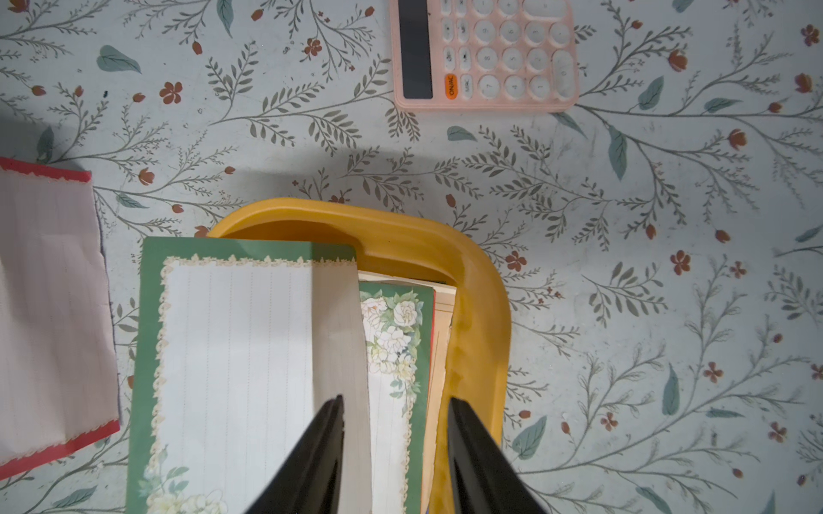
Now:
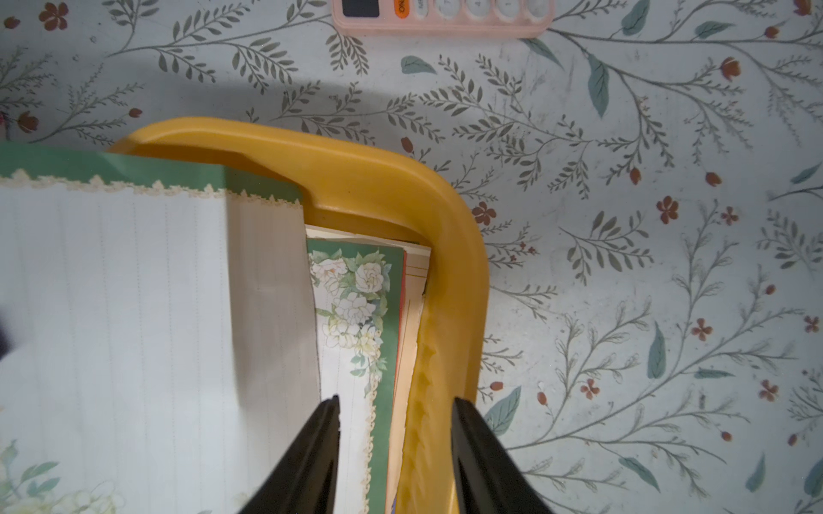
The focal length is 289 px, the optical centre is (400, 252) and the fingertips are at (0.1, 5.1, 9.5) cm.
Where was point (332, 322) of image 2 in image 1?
[375, 351]
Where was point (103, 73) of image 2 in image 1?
[206, 138]
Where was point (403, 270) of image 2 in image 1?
[433, 306]
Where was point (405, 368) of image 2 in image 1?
[435, 390]
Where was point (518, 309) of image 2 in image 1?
[545, 346]
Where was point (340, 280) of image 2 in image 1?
[381, 316]
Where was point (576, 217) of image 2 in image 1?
[597, 267]
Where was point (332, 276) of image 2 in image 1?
[374, 313]
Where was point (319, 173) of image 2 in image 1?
[369, 231]
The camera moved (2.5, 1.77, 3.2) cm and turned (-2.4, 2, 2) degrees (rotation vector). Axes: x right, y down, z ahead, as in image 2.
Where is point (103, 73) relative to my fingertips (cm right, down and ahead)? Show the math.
Match in image 1: (206, 138)
Lens distortion: small
Without the rotation = (206, 138) rotated by (2.4, -2, -2) degrees = (183, 128)
Disparity in x = 183 − 103 = 80 px
Pixels from centre = 183 − 400 = -217 px
Depth = (focal length × move right − pixels from centre × move ahead) ÷ disparity = (289 × 2.5 − (-217) × 3.2) ÷ 80 = (722.5 − (-694.4)) ÷ 80 = 1416.9 ÷ 80 = 17.7 cm
Right of the camera ≈ -18.2 cm
Down from the camera ≈ -10.2 cm
From the fingertips = (right, down, depth) − fingertips = (-18.2, -10.2, 17.7) − (0.1, 5.1, 9.5) = (-18.3, -15.3, 8.2) cm
Between the fingers? no
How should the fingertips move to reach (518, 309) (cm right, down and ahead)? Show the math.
Match in image 1: (545, 346)
Lens distortion: small, but non-square pixels can throw off triangulation
Depth ≈ 19.1 cm
Right of the camera ≈ 7.8 cm
Down from the camera ≈ 3.5 cm
From the fingertips = (right, down, depth) − fingertips = (7.8, 3.5, 19.1) − (0.1, 5.1, 9.5) = (7.7, -1.6, 9.6) cm
Between the fingers? no
